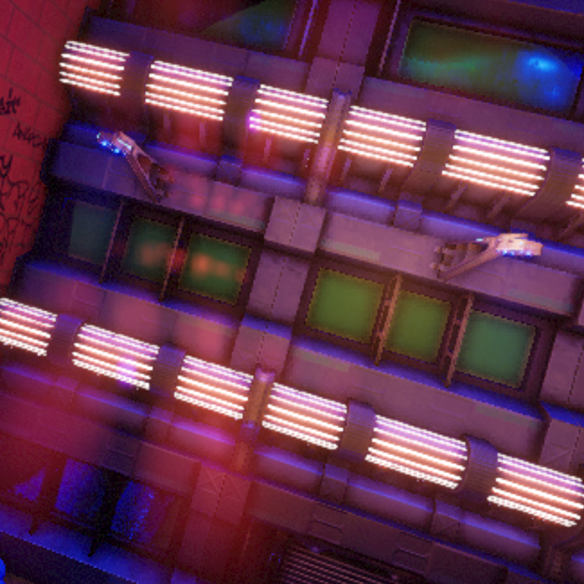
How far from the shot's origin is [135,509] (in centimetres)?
1088

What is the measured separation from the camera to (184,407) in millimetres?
10488

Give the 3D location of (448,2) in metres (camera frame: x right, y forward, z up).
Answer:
(2.61, 9.87, 4.97)

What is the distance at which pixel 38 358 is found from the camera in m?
9.99

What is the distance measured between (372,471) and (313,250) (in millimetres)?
3892

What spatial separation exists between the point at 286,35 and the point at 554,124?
4723 mm

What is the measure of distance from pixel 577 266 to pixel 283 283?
4746 mm

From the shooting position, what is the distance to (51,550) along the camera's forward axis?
10185mm

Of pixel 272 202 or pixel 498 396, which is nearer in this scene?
pixel 272 202

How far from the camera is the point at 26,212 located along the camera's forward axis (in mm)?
9514

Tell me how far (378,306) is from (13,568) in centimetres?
801

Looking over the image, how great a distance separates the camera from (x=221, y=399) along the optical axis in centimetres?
948

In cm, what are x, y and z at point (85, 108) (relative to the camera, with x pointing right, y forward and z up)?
(-390, 1006, 346)

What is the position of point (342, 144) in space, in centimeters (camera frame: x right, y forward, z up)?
(77, 936, 243)

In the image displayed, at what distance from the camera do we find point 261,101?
912 cm

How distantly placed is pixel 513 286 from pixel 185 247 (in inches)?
216

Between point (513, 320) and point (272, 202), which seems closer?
point (272, 202)

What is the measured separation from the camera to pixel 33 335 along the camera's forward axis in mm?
9372

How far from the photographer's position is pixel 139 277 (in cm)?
1049

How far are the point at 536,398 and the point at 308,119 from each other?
5.97m

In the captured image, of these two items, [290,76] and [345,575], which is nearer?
[290,76]
